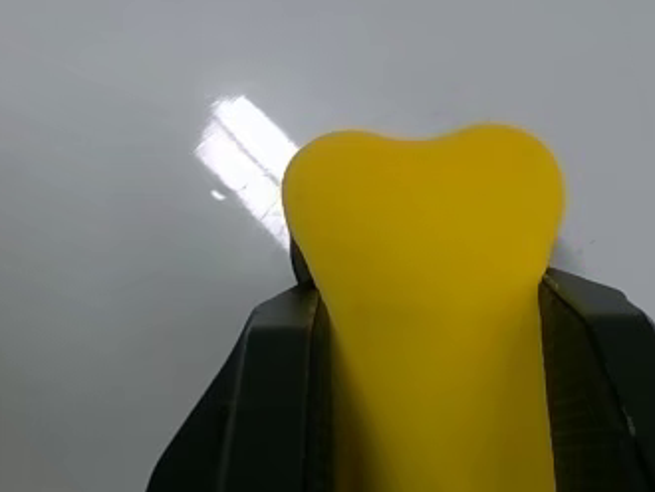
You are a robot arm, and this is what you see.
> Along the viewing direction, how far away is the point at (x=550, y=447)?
0.088 m
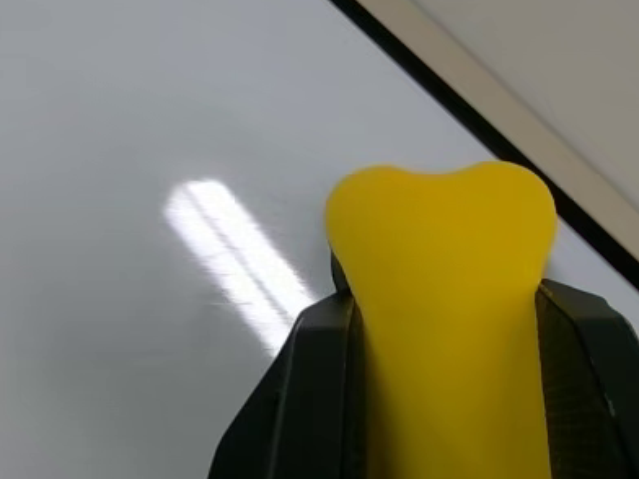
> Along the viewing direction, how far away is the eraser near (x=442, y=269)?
0.096 m
